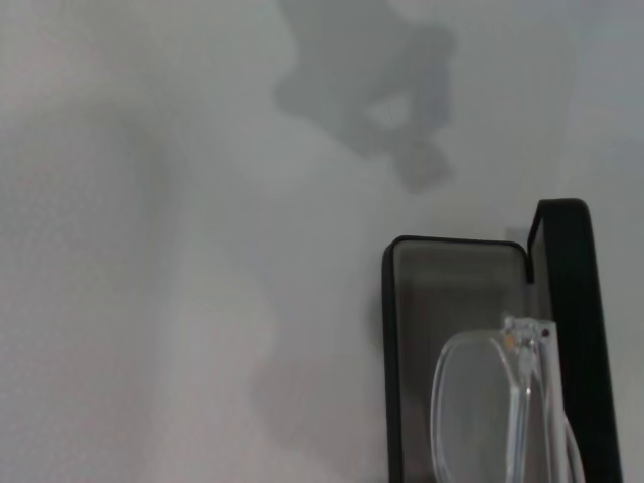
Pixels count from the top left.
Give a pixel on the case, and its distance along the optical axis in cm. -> (453,302), 26.8cm
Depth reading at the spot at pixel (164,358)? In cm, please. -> 24.2cm
